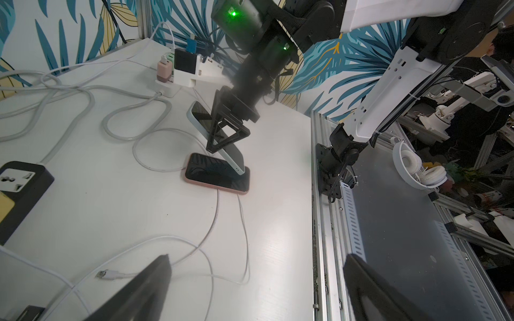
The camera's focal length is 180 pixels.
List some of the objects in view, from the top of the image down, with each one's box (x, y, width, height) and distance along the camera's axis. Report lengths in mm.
1. pink smartphone: [184, 153, 66, 42]; 411 mm
2. white charging cable: [96, 195, 154, 90]; 262 mm

